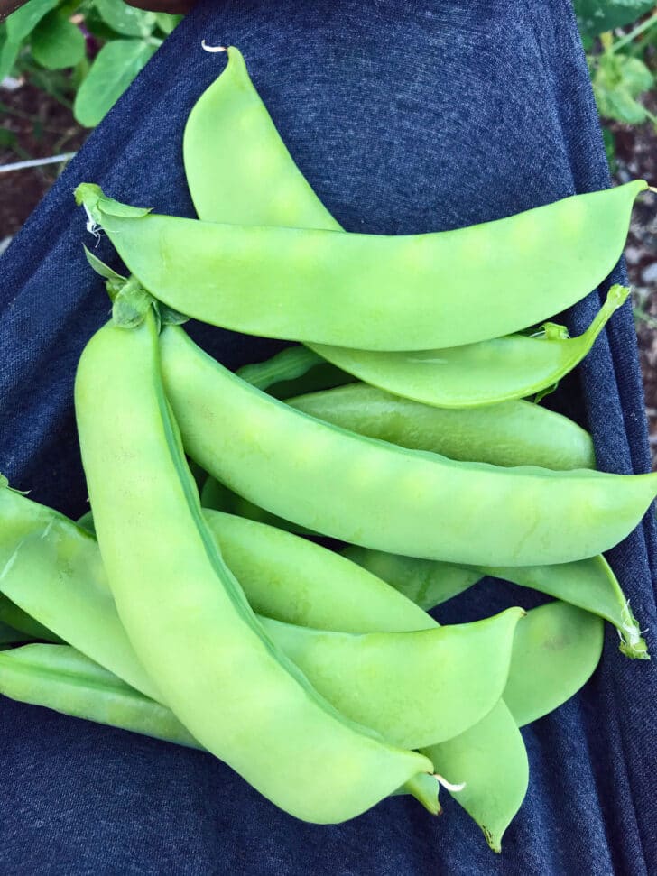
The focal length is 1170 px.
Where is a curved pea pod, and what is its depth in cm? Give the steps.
Position in the image: (374, 271)
Endpoints: (134, 275), (613, 266)
Apparent size = √((613 − 134)² + (275 − 266)²) = 479 px
Actual size ≈ 8.7 cm
Distance = focal length × actual size ÷ apparent size = 1170 × 8.7 ÷ 479 = 21.3 cm
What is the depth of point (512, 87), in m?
0.237
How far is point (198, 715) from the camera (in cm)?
20.1
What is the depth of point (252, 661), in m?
0.199
